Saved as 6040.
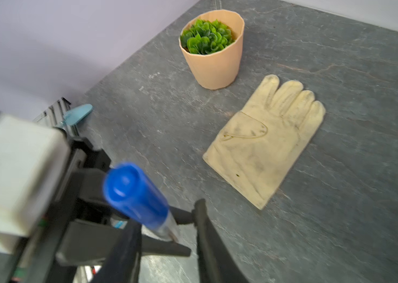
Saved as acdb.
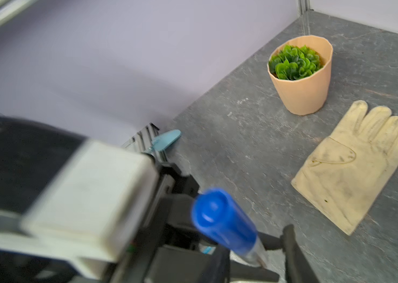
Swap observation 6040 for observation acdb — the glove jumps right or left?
Right

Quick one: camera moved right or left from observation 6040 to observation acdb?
Left

